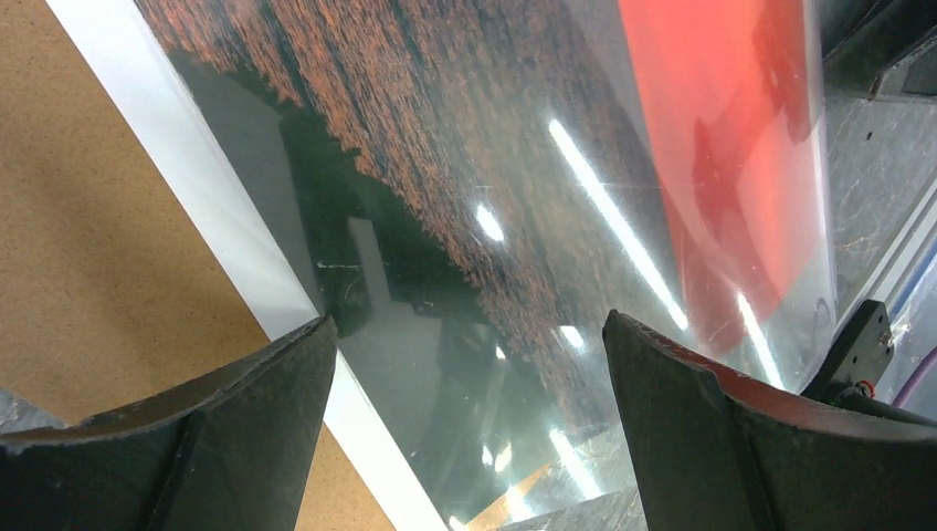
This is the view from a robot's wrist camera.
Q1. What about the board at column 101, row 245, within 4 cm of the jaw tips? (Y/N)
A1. N.

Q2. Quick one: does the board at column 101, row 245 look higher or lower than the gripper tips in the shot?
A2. Higher.

